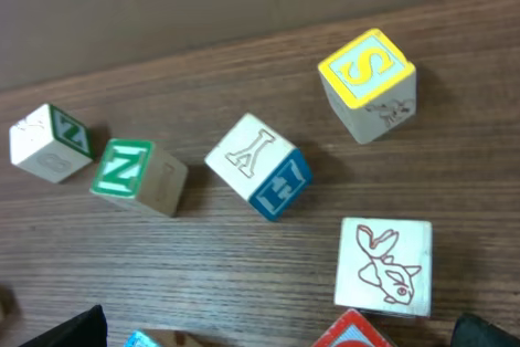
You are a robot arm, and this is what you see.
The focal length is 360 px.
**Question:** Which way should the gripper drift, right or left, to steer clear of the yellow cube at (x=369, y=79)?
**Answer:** left

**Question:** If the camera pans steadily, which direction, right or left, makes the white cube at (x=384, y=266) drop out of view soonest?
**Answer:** left

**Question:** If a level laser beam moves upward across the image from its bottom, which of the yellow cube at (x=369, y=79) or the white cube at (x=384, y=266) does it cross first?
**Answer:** the white cube

